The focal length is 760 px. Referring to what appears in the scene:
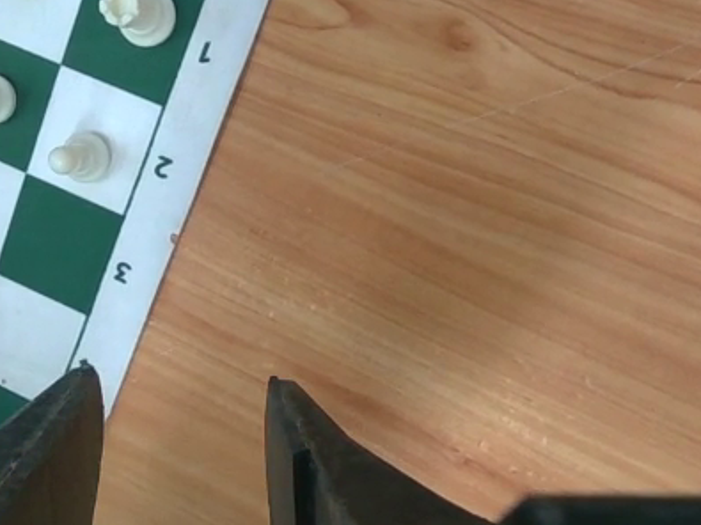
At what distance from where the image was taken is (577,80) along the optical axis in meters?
0.23

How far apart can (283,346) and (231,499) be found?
0.06 meters

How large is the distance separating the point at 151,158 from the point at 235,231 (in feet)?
0.11

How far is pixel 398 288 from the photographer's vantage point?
0.24m

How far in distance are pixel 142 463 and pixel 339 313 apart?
88 millimetres

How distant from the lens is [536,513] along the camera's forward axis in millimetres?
35

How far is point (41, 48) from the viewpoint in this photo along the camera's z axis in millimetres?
231

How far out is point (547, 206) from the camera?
0.23 metres

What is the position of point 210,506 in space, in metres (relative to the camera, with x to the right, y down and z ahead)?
(-0.048, 0.084, 0.256)

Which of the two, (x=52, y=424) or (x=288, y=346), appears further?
(x=288, y=346)

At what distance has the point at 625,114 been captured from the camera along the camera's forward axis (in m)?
0.23

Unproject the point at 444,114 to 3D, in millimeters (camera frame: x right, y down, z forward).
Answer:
(26, -42, 229)

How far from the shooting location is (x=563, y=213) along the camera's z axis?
0.23 m

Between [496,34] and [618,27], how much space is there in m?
0.03

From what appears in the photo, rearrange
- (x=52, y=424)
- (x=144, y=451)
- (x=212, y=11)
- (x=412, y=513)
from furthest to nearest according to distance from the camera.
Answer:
(x=144, y=451), (x=212, y=11), (x=52, y=424), (x=412, y=513)

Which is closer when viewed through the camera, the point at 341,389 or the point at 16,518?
the point at 16,518

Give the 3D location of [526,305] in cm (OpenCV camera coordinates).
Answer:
(5.0, 1.3, 23.7)

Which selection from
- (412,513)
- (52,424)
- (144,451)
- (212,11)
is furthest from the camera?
(144,451)

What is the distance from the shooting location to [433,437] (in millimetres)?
246

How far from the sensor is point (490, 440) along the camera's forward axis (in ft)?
0.80

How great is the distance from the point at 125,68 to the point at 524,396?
15.8 centimetres

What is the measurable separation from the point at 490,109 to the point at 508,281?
0.05m

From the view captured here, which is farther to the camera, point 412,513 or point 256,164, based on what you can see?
point 256,164
